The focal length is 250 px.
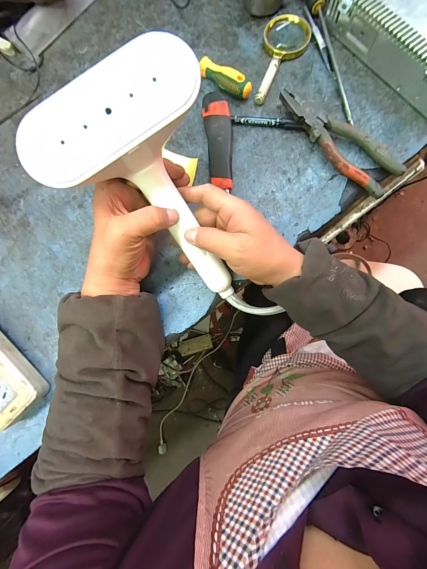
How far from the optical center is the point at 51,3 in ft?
1.28

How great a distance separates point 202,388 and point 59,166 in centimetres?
106.9

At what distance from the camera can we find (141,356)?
0.950 ft

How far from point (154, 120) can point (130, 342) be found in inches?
8.59

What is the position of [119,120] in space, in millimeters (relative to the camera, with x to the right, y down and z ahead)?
(-79, -137, 211)

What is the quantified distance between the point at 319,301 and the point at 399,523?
17.4 centimetres

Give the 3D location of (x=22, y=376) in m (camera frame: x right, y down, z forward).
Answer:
(-0.243, 0.116, 0.320)

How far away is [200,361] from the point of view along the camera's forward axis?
111.1cm

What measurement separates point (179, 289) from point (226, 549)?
0.834 ft

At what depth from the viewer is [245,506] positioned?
204 mm

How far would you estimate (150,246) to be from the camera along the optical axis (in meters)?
0.32

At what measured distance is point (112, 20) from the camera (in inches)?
16.48

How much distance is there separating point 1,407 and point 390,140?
62.3cm

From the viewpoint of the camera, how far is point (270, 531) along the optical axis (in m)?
0.17

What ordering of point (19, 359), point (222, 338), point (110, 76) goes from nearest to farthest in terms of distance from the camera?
1. point (110, 76)
2. point (19, 359)
3. point (222, 338)

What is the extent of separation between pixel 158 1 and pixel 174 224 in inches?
16.90

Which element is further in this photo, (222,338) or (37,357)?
(222,338)

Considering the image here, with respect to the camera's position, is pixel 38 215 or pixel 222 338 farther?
pixel 222 338

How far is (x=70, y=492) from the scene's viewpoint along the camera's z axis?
24.2 cm

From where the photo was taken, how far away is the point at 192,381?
3.669 ft

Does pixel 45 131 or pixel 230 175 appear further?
pixel 230 175

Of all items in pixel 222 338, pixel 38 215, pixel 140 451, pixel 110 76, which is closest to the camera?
pixel 110 76

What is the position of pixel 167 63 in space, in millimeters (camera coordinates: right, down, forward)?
(-38, -181, 206)
